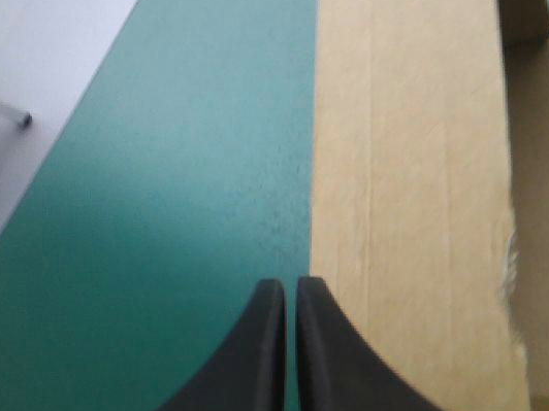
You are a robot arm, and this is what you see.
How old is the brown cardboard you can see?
Can't tell from the photo
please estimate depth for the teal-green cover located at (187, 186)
50.9 centimeters
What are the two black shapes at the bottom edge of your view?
Your gripper's fingers
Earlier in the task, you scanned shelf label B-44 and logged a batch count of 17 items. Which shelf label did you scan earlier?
B-44
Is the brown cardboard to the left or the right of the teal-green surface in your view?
Right
